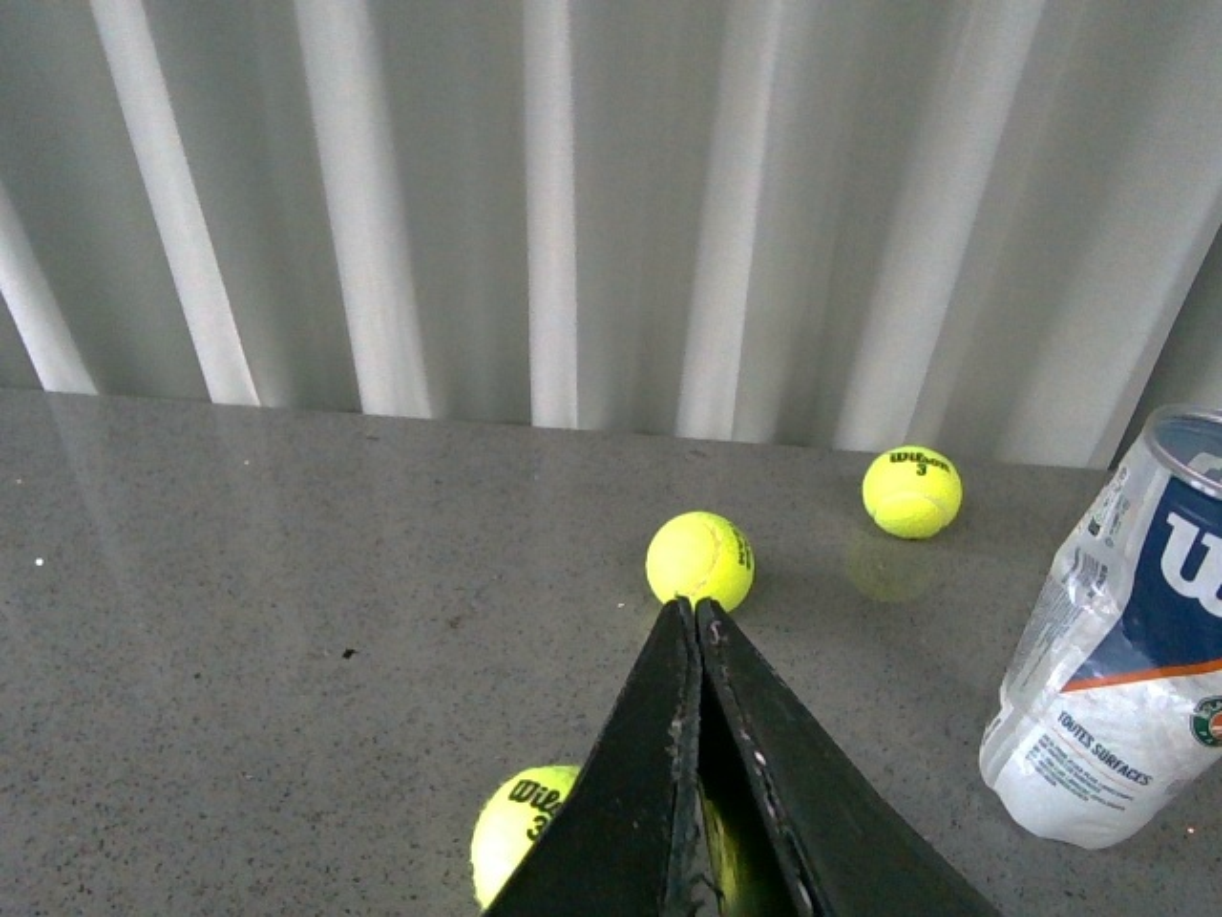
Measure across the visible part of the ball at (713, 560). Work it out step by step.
True size ≈ 6.5 cm
Edge pixels: (647, 551), (753, 566)
Apparent size = √((753 − 647)² + (566 − 551)²) = 107 px
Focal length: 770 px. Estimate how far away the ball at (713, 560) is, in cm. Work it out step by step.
Depth = focal length × true size ÷ apparent size = 770 × 6.5 ÷ 107 = 46.8 cm
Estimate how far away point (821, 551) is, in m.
0.55
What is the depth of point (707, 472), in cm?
63.7
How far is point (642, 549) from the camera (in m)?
0.54
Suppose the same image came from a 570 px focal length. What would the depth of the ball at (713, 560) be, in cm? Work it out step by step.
Depth = focal length × true size ÷ apparent size = 570 × 6.5 ÷ 107 = 34.6 cm
